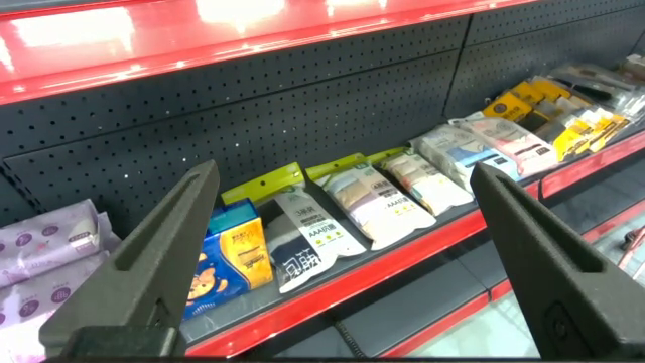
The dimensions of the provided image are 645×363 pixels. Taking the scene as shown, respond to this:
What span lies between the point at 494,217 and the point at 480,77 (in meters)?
0.834

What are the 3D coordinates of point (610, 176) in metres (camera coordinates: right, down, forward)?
(1.137, -0.055, 1.299)

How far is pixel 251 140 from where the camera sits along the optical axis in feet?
2.046

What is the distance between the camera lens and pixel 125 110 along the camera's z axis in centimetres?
49.7

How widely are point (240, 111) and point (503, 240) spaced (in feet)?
1.763

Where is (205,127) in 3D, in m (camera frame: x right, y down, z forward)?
(-0.207, -0.109, 0.568)

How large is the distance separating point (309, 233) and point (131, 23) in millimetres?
407

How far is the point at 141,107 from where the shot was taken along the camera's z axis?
0.504 meters

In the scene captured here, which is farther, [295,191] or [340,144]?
[340,144]

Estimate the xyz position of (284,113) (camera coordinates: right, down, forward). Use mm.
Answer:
(-75, -146, 623)

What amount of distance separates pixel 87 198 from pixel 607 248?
64.34 inches

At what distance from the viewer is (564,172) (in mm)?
732

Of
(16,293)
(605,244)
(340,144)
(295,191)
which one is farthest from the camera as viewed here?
(605,244)

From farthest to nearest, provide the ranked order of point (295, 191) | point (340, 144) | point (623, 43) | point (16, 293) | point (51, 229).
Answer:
point (623, 43) > point (340, 144) > point (295, 191) > point (51, 229) > point (16, 293)

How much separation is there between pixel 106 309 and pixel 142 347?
0.050 ft

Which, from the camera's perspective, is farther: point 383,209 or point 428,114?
point 428,114

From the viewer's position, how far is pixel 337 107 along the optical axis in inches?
26.46

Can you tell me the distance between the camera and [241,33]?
0.210 meters

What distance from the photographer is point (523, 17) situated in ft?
2.530

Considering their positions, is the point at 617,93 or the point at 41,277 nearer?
the point at 41,277

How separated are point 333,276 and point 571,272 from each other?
1.541 feet

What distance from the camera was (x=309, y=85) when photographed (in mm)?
616

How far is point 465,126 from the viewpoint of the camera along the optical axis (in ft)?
2.569
